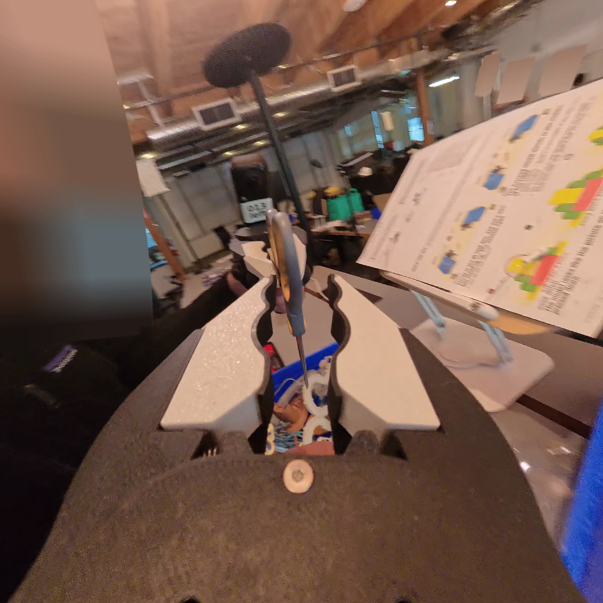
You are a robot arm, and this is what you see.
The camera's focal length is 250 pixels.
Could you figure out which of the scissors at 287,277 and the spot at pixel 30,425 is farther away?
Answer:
The spot at pixel 30,425 is further away.
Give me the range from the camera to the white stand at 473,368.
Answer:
I'd say 44.6 cm.
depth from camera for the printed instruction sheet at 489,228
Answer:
It's 34.8 cm away.
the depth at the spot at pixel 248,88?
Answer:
461.0 cm or so.
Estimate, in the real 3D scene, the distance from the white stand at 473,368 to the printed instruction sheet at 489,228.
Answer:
About 24.4 cm.
